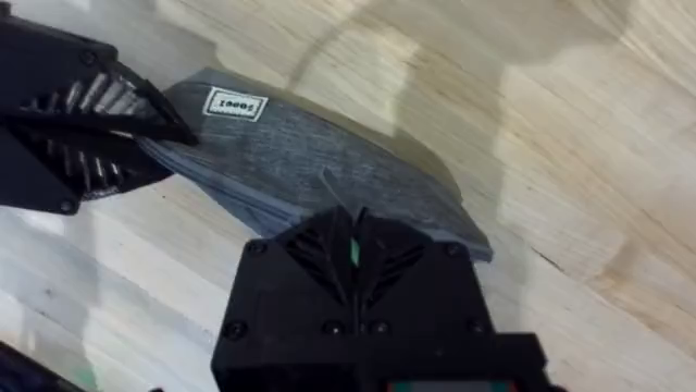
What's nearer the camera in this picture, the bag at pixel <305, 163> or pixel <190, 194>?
the bag at pixel <305, 163>
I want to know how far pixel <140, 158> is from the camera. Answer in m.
0.221 m
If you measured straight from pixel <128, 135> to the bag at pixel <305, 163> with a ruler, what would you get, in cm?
9.7 cm
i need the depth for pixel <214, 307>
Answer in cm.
34.7 cm
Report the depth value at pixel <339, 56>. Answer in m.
0.270 m
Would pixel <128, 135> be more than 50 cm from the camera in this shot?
no
